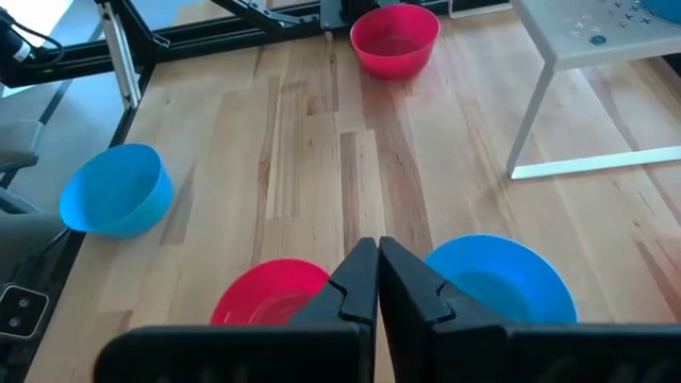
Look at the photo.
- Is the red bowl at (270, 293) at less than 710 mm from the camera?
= yes
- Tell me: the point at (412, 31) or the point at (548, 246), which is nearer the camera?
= point at (548, 246)
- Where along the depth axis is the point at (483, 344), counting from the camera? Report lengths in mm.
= 43
